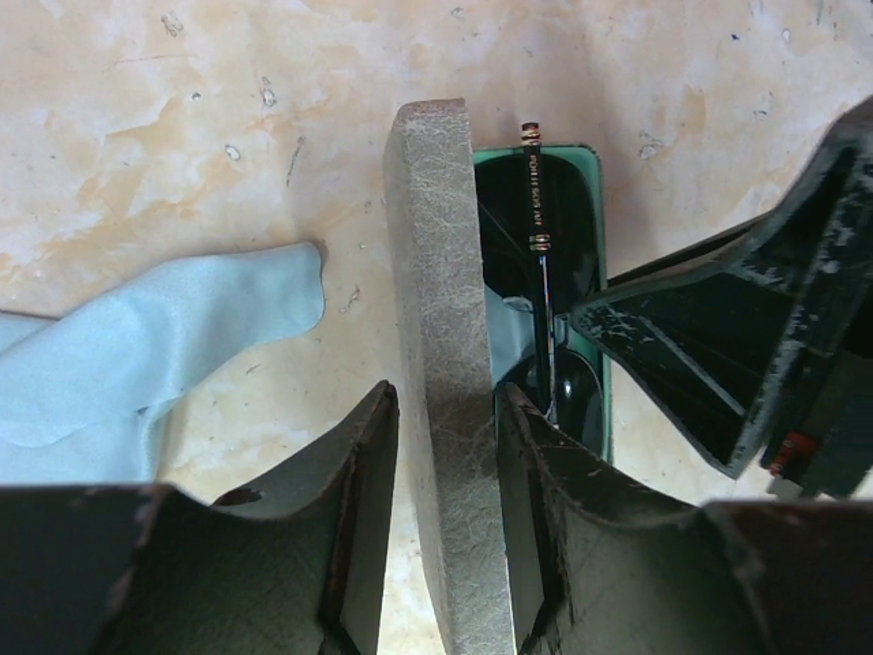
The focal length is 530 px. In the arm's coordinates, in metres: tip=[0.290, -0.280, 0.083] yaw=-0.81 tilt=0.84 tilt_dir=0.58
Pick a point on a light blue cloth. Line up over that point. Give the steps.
Light blue cloth: at (92, 381)
Where the gripper would land: (446, 397)
Error right in the image ≈ -0.115 m
Error up in the image ≈ 0.001 m
Image right, in the arm's axes = (cos(yaw), sin(yaw)) = (cos(-0.81), sin(-0.81)) = (0.689, -0.724)
Image up, in the arm's axes = (-sin(yaw), cos(yaw)) = (0.724, 0.689)
Move = error right · image right + error up · image up = -0.115 · (0.689, -0.724) + 0.001 · (0.724, 0.689) = (-0.079, 0.084) m
Target = tip + move = (0.290, -0.280) + (-0.079, 0.084) = (0.211, -0.196) m
Length of the move = √((-0.079)² + 0.084²) = 0.115 m
Lined up to begin with (within 0.02 m)? 0.115 ≥ 0.02, so no
